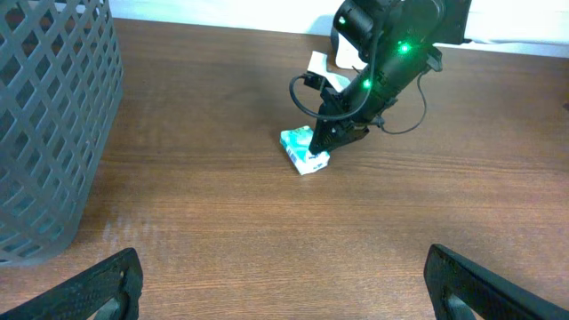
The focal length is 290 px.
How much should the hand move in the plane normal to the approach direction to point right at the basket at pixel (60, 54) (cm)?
left 21.8 cm, up 4.3 cm
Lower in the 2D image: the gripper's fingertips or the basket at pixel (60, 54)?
the gripper's fingertips
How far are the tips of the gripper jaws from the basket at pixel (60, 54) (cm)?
31.4 cm
